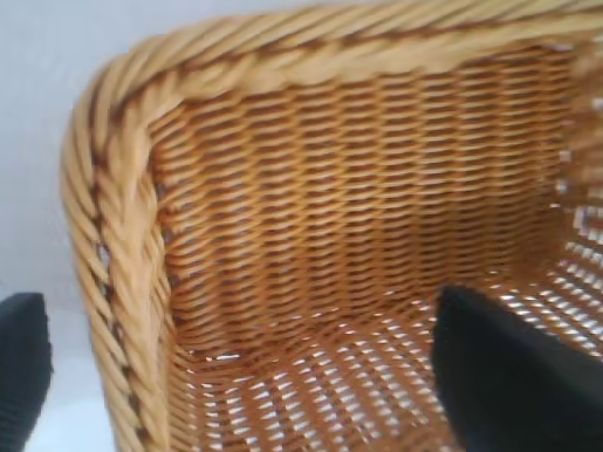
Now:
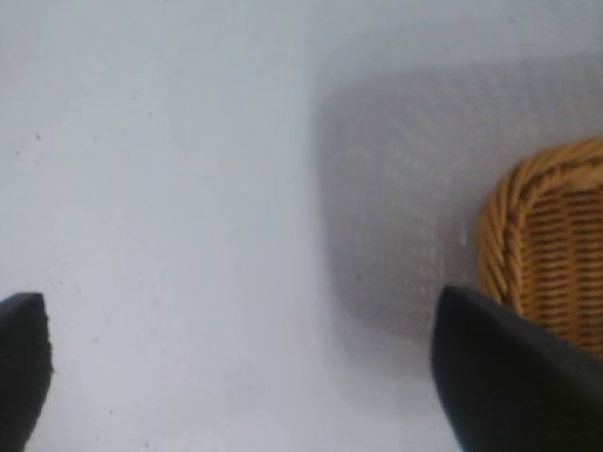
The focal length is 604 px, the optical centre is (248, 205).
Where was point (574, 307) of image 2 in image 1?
[261, 257]
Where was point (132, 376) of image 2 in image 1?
out of view
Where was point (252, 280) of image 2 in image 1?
out of view
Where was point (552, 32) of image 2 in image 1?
out of view
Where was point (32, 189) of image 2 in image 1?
out of view
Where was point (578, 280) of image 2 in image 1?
[265, 224]
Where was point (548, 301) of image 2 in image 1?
[229, 254]
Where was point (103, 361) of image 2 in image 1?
out of view
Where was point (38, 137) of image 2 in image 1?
out of view
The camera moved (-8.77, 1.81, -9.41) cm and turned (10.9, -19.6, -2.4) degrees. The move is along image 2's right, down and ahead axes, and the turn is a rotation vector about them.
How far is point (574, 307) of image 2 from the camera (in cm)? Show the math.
In image 1: (261, 257)
Lens distortion: small
Without the rotation = (261, 257) rotated by (-10.9, 19.6, 2.4) degrees = (478, 391)
Disparity in x = 478 - 574 = -96 px
Pixels from centre = 478 - 248 = 230 px
Depth = (focal length * move right - pixels from centre * move ahead) / disparity = (604 * (-8.77) - 230 * (-9.41)) / (-96) = (-5297.08 - (-2164.3)) / (-96) = -3132.78 / (-96) = 32.6 cm
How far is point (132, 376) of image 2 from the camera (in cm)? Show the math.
In image 1: out of view, so can't triangulate
Depth by eye ≈ 34.1 cm
